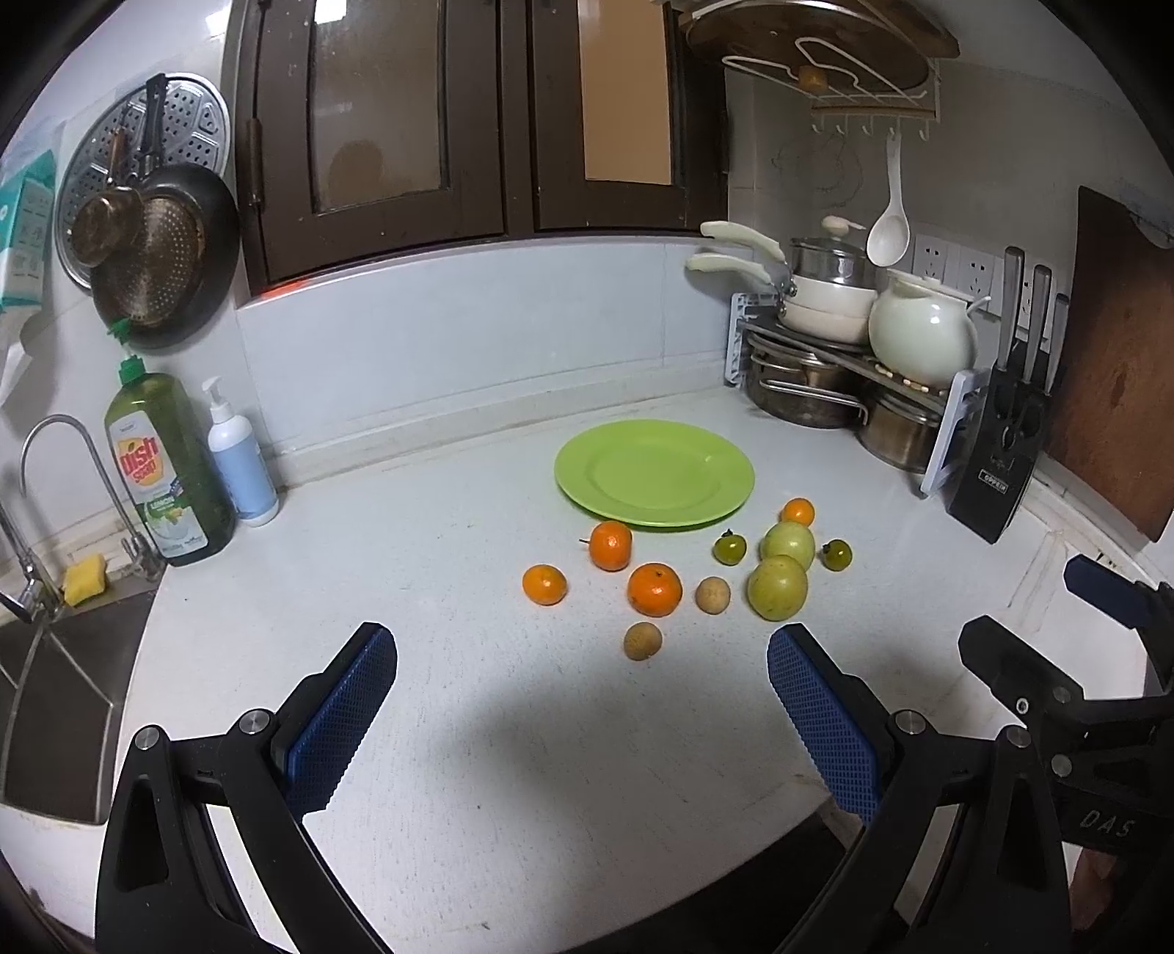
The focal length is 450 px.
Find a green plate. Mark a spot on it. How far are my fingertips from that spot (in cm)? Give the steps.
Where the fingertips would meet: at (581, 614), depth ≈ 13.1 cm
Green plate: at (633, 472), depth ≈ 51.6 cm
Ahead = object depth - fingertip depth = 51.6 - 13.1 = 38.5 cm
Right of the fingertips ≈ 5.9 cm
Down from the fingertips ≈ -6.3 cm
Total distance = √(ahead² + right² + down²) = √(38.5² + 5.9² + (-6.3)²) = 39.5 cm
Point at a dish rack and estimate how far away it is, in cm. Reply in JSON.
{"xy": [963, 398], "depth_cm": 40.0}
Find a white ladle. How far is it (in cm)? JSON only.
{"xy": [886, 246], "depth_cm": 45.9}
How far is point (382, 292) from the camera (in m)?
0.475
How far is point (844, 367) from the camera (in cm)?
54.7
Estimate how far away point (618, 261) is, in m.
0.583
